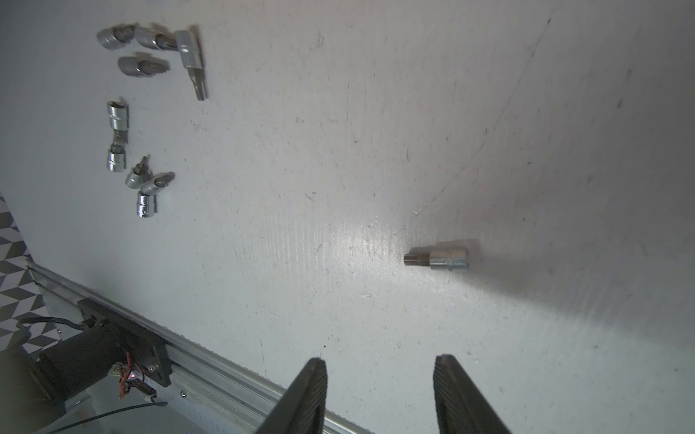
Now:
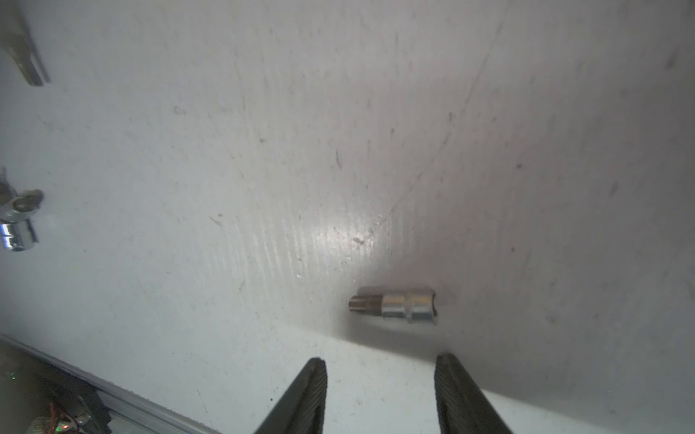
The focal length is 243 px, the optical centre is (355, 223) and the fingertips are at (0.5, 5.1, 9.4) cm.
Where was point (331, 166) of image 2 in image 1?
[402, 160]
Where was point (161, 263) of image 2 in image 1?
[256, 230]
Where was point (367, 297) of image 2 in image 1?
[418, 253]
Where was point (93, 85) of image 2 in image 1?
[240, 101]
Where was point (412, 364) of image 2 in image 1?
[446, 309]
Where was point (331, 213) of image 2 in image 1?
[398, 192]
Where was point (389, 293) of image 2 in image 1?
[434, 251]
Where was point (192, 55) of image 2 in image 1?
[317, 86]
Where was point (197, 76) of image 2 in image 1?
[318, 98]
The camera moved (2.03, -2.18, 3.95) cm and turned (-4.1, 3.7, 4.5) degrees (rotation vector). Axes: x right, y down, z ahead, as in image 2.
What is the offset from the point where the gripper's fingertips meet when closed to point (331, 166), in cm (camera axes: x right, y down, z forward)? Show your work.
Match in image 1: (402, 160)
Lens distortion: small
Corrected for the turn = (402, 160) rotated by (4.1, -3.7, -4.5) degrees = (381, 139)
Parallax in x = 381 - 331 = 50 px
Pixels from centre = 381 - 355 = 26 px
Depth = (focal length × move right - pixels from centre × move ahead) / parallax = (243 × 2.03 - 26 × 3.95) / 50 = (493.29 - 102.7) / 50 = 390.59 / 50 = 7.8 cm
Right of the camera = (x - centre x) × depth / focal length = (331 - 355) × 7.8 / 243 = -0.8 cm
Down from the camera = (y - centre y) × depth / focal length = (166 - 223) × 7.8 / 243 = -1.8 cm
Offset = (right, down, depth) - fingertips = (-0.8, -1.8, 7.8) - (0.5, 5.1, 9.4) = (-1.3, -6.9, -1.6) cm
Between the fingers? no
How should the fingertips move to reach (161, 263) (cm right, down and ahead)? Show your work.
Match in image 1: (256, 230)
Lens distortion: small
Corrected for the turn = (256, 230) rotated by (4.1, -3.7, -4.5) degrees = (237, 221)
Parallax in x = 237 - 161 = 76 px
Pixels from centre = 237 - 355 = -118 px
Depth = (focal length × move right - pixels from centre × move ahead) / parallax = (243 × 2.03 - (-118) × 3.95) / 76 = (493.29 - (-466.1)) / 76 = 959.39 / 76 = 12.6 cm
Right of the camera ≈ -10.1 cm
Down from the camera ≈ 1.9 cm
Offset = (right, down, depth) - fingertips = (-10.1, 1.9, 12.6) - (0.5, 5.1, 9.4) = (-10.6, -3.2, 3.2) cm
Between the fingers? no
